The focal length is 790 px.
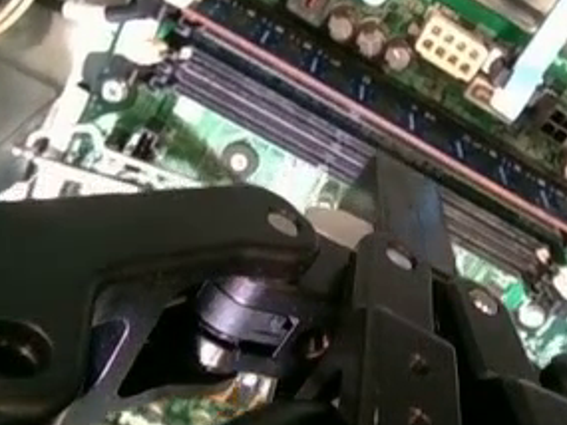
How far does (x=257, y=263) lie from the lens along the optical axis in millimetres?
105

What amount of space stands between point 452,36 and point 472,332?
128 millimetres

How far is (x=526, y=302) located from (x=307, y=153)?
0.306 feet

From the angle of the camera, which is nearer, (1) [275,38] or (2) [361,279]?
(2) [361,279]

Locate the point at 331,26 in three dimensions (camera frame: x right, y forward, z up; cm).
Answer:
(1.4, 21.9, 5.1)

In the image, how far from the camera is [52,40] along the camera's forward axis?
0.253 metres

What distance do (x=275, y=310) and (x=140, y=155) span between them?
15.2 cm

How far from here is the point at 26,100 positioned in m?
0.244

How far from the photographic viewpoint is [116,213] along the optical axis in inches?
3.83

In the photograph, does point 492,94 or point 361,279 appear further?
point 492,94

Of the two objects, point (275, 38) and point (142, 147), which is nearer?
point (275, 38)

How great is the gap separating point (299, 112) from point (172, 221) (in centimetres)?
14.1

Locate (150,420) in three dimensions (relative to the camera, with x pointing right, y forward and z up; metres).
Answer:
(-0.051, 0.310, -0.081)

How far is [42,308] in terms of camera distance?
77mm

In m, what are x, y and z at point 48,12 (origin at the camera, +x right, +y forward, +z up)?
(-0.071, 0.248, 0.061)

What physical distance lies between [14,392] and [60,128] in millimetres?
194

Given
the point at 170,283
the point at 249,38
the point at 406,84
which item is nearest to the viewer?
the point at 170,283

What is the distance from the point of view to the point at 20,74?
0.256m

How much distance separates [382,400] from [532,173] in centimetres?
16.5

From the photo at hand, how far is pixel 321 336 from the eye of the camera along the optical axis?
0.112m

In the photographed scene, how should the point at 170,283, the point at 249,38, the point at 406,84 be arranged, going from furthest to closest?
the point at 406,84 → the point at 249,38 → the point at 170,283

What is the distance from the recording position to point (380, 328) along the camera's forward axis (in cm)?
9.5

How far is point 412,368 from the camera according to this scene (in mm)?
91
